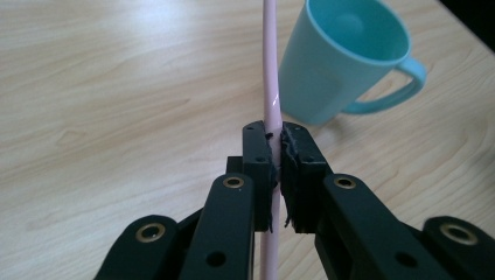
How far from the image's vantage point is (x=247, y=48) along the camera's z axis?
0.293 meters

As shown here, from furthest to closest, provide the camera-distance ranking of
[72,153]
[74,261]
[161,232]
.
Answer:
[72,153] → [74,261] → [161,232]

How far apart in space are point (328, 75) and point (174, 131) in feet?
0.451

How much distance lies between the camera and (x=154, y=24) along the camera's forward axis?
274mm

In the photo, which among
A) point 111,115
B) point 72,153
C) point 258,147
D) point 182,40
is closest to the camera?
point 258,147

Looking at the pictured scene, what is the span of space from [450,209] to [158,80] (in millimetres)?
322

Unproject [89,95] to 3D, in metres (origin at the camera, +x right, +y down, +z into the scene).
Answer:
(-0.138, -0.038, 0.219)

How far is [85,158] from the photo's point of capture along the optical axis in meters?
0.196

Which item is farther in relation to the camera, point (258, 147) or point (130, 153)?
point (130, 153)

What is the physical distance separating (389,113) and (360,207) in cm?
28.0

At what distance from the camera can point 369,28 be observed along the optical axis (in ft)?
0.755

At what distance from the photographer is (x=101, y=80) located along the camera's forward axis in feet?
0.753

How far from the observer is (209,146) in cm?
22.5

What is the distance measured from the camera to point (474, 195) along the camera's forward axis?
275 millimetres

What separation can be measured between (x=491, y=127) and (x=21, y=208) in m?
0.510

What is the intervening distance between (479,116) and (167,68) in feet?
1.328

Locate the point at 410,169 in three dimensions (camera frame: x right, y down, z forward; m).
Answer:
(0.174, 0.032, 0.269)

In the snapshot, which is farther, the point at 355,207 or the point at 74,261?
the point at 74,261

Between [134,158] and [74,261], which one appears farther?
[134,158]

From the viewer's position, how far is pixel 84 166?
0.633 feet

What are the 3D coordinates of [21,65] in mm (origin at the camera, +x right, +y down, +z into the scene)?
(-195, -64, 217)

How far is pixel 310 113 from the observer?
0.248 metres
